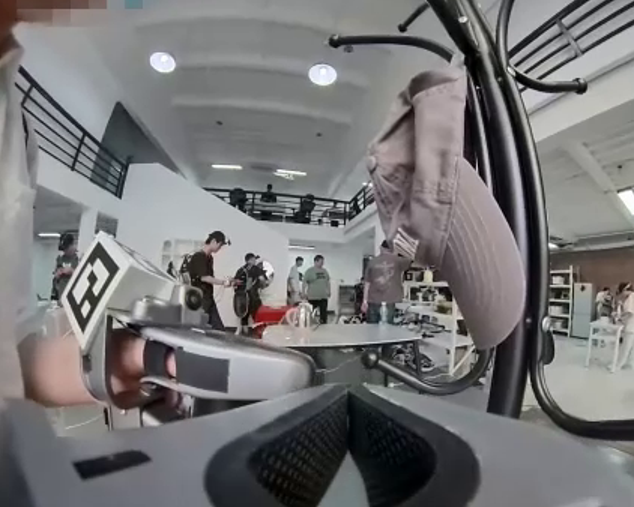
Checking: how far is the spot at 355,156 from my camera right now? 679.9 cm.
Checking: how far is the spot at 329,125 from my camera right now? 648.5 cm.
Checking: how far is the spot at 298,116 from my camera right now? 621.2 cm.
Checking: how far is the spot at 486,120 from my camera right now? 18.2 cm.
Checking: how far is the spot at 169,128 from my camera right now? 580.7 cm.
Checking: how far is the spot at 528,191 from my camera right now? 15.4 cm.
